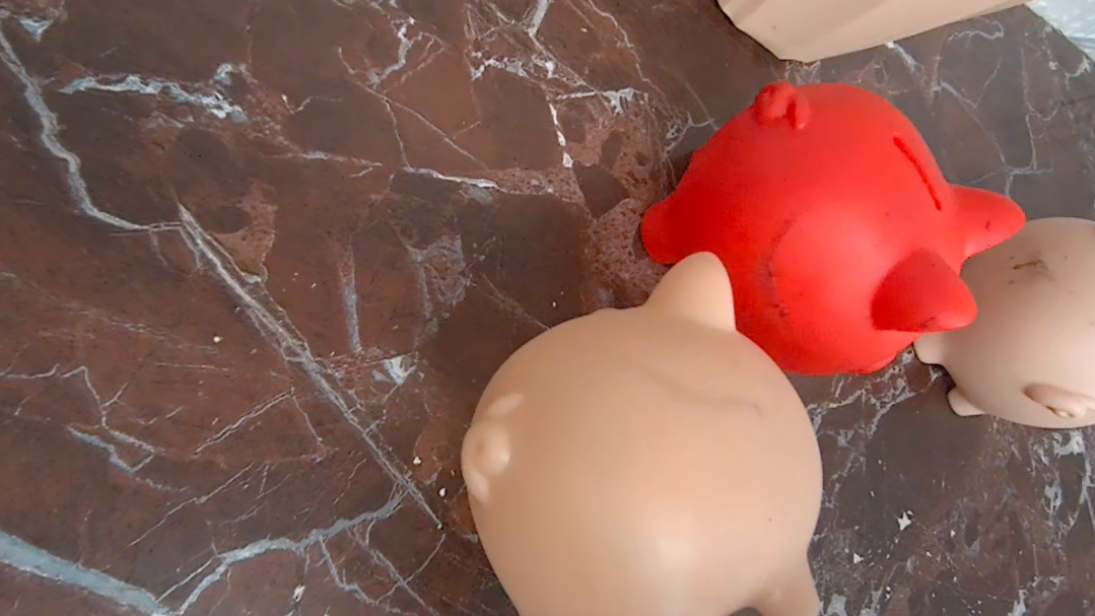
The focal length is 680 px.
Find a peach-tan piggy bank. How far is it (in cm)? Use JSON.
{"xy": [643, 475], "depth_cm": 18.8}
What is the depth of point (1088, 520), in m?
0.513
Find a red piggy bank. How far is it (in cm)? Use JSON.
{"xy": [820, 201], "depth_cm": 25.4}
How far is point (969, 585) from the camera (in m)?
0.423
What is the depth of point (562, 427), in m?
0.198
